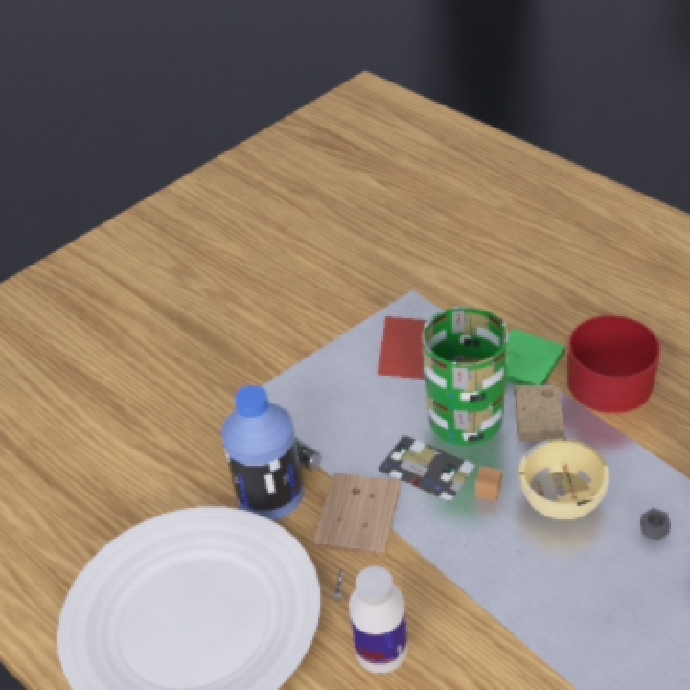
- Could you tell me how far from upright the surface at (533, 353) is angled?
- 88 degrees
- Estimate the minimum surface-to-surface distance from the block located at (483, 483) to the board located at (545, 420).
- 6.1 centimeters
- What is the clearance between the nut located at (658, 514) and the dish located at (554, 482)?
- 4.0 centimeters
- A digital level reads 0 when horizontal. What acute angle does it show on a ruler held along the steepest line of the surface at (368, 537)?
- 1 degree
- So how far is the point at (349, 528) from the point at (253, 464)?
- 11.5 centimeters
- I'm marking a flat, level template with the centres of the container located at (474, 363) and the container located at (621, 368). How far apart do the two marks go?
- 16.7 centimeters
